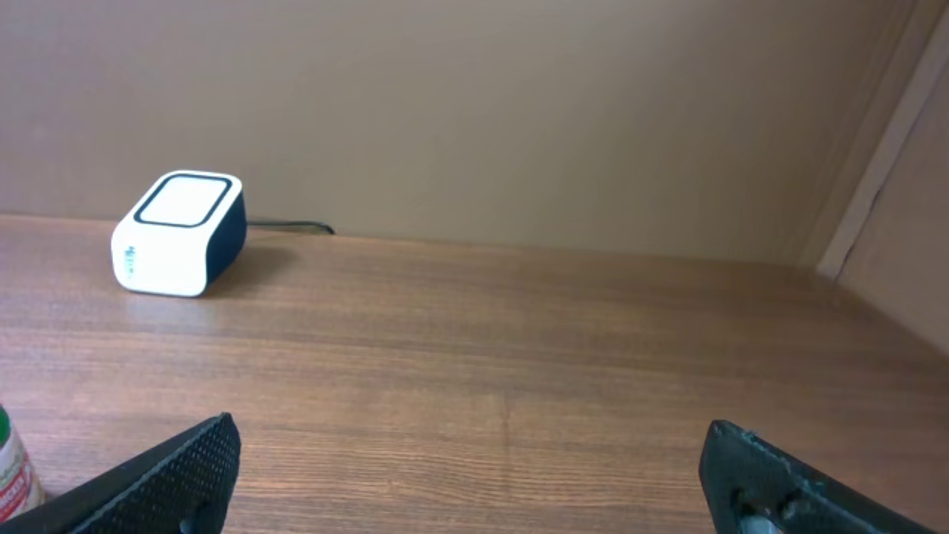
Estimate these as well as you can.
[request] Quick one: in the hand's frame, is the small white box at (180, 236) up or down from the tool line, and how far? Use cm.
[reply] 8.9 cm down
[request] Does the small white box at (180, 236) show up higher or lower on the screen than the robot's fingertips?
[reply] higher
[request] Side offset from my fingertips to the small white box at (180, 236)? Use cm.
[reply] 27.1 cm to the left
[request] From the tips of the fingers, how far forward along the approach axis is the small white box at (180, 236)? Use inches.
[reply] 13.4 in
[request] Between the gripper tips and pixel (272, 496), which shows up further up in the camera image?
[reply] the gripper tips
